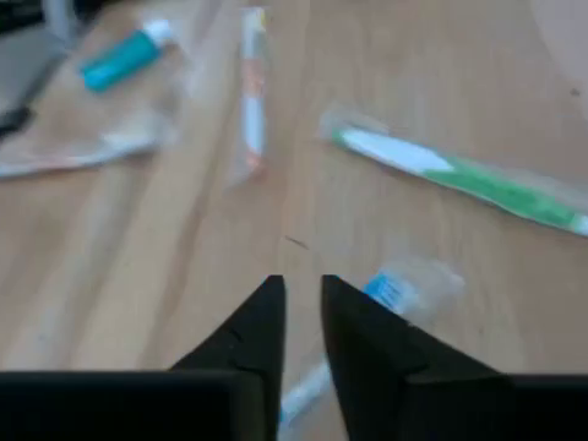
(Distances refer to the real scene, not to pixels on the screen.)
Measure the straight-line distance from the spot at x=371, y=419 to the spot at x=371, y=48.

257 millimetres

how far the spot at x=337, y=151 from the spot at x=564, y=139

104 millimetres

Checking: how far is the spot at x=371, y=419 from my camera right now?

69 millimetres

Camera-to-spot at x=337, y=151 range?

221 millimetres

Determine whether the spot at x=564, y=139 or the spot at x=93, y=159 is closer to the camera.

the spot at x=564, y=139

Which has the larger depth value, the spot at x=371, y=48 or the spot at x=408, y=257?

the spot at x=371, y=48

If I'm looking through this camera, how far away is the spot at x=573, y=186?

172 millimetres

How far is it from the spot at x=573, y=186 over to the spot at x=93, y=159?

281 millimetres

